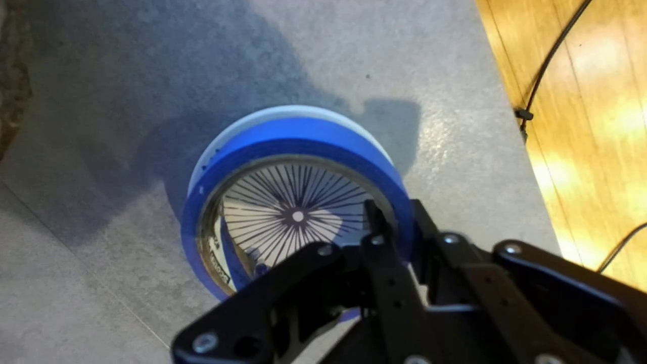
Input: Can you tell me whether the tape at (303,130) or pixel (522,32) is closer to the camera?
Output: tape at (303,130)
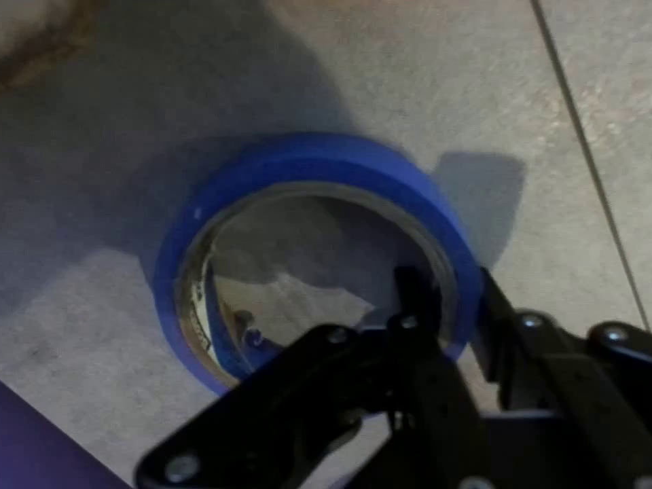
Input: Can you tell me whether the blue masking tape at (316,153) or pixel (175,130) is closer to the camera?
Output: blue masking tape at (316,153)
